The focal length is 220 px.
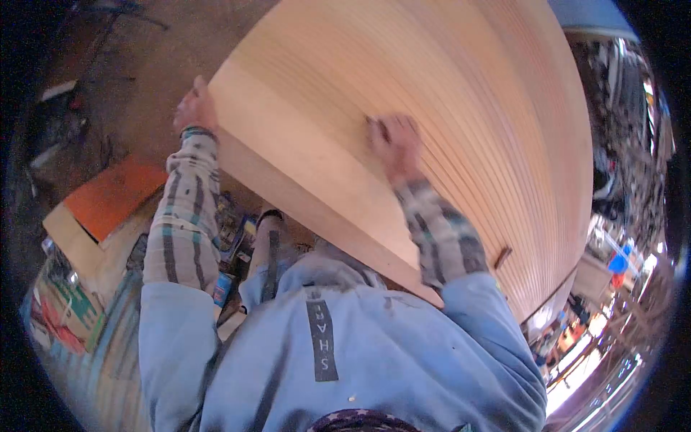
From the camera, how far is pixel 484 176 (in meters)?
0.473

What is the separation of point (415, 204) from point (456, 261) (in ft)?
0.384

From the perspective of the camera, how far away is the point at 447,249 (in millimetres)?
330

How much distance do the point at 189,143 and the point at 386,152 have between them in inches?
12.86

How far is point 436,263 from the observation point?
337 mm

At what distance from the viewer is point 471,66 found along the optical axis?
342 millimetres

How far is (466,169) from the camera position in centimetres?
45.7

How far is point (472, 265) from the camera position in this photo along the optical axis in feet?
1.021

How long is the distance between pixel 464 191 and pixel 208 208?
53.3 centimetres

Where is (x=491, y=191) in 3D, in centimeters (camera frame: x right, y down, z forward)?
(39.9, -4.9, 49.6)

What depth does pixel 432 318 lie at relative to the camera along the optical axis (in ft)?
0.773

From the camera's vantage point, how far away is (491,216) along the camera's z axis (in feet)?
1.765

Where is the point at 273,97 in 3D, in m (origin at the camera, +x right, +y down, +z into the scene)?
(-0.121, -0.196, 0.335)

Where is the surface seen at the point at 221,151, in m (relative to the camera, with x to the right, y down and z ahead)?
(-0.228, -0.111, 0.359)

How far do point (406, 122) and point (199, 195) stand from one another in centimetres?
33.8

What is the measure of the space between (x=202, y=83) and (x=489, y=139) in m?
0.618

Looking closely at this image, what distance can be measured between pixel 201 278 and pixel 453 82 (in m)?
0.544

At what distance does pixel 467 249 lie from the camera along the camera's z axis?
32.4 centimetres
